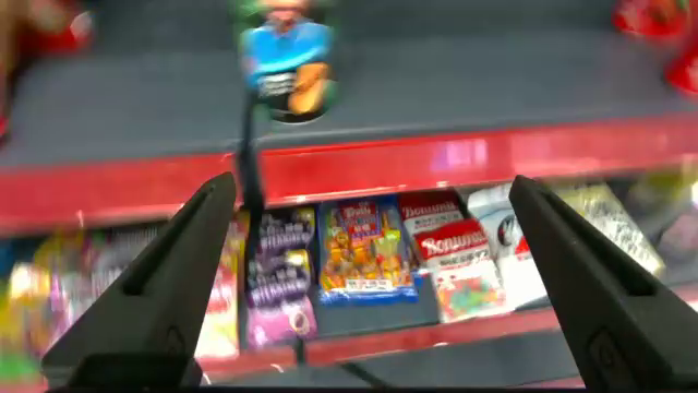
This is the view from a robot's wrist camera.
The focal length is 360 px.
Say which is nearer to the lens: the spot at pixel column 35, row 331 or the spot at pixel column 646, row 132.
spot at pixel column 646, row 132

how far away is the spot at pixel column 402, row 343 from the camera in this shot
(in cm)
58.0

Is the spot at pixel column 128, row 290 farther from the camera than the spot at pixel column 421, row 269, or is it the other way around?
spot at pixel column 421, row 269

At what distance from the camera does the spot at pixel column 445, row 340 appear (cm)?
59.2

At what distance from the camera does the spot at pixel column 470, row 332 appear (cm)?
59.3

